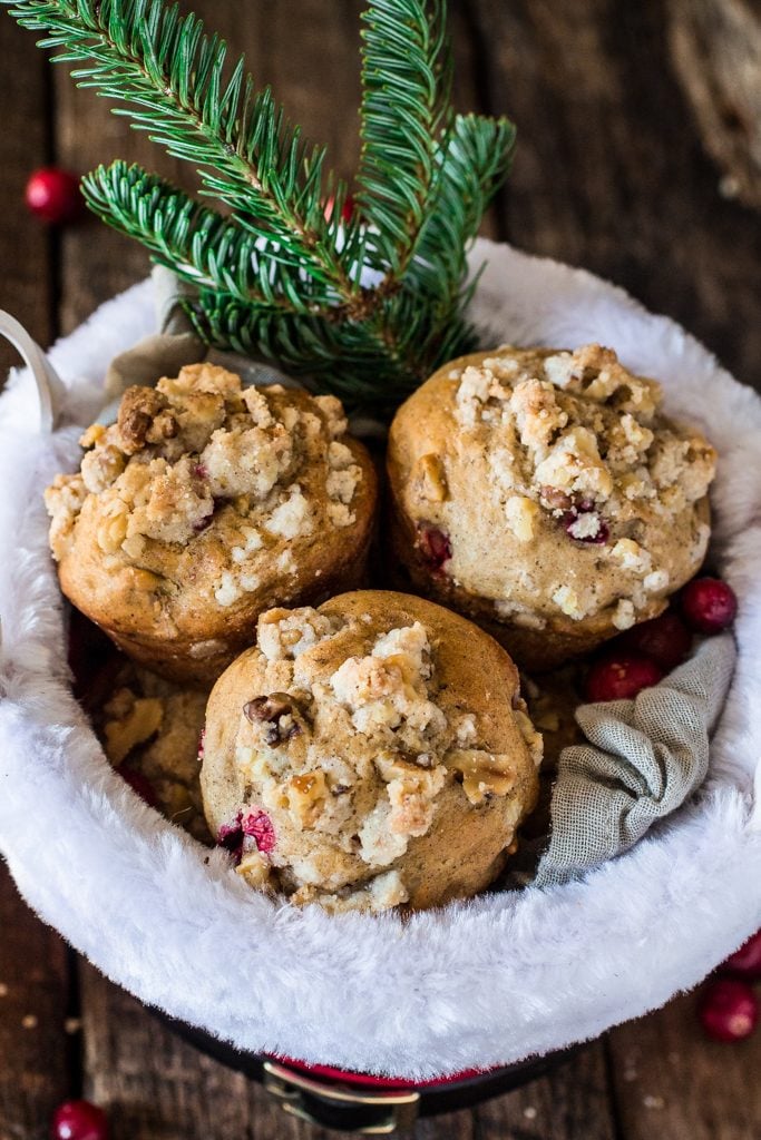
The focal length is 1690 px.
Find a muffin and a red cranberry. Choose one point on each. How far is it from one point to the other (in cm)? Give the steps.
Muffin: pixel (370, 755), depth ≈ 34.7 cm
Red cranberry: pixel (660, 639), depth ≈ 41.1 cm
Gap across the image ≈ 7.3 cm
Depth gap = 41.1 - 34.7 = 6.4 cm
Straight-line distance = sqrt(gap across the image^2 + depth gap^2) = sqrt(7.3^2 + 6.4^2) = 9.7 cm
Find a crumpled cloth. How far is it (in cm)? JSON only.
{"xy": [634, 764], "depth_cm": 37.5}
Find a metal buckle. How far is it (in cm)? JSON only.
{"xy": [340, 1103], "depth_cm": 44.3}
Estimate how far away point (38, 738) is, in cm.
36.8
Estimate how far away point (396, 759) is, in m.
0.347
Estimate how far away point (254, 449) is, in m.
0.375
